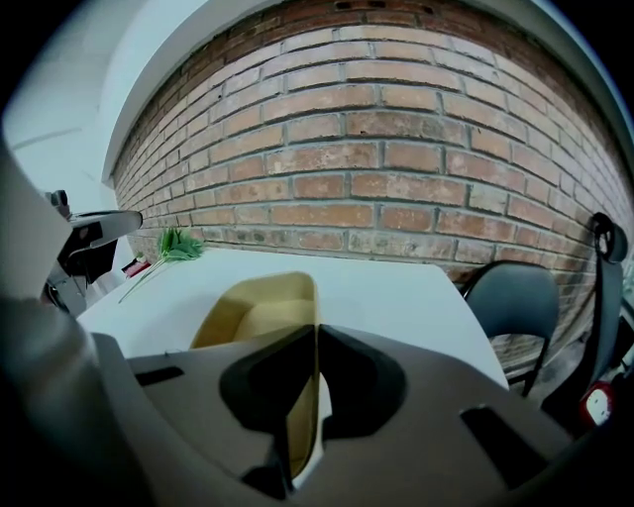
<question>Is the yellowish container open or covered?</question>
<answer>It is open, with no lid on it.</answer>
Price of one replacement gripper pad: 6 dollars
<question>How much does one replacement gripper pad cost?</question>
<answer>6 dollars</answer>
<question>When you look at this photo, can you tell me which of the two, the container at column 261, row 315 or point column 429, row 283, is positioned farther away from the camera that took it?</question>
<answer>Point column 429, row 283.</answer>
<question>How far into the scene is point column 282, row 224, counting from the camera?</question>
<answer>About 344 mm.</answer>
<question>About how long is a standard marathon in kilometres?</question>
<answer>About 42 kilometres</answer>
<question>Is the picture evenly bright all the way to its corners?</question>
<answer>No, the corners fade to black while the middle is well lit.</answer>
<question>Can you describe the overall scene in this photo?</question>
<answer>A wide, curved view shows a white table in front of a brick wall, with a yellowish container and a green leafy item on it. A dark chair stands to the right, and other equipment is partly visible at the left and right edges. The gripper's dark jaws reach in from the bottom.</answer>
